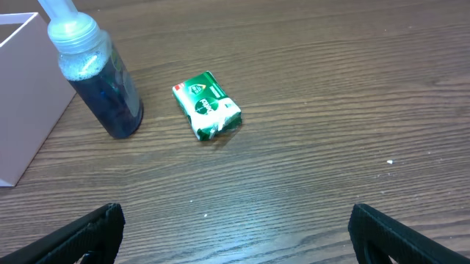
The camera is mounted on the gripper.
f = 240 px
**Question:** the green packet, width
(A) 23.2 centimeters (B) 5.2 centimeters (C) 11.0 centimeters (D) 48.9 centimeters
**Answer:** B

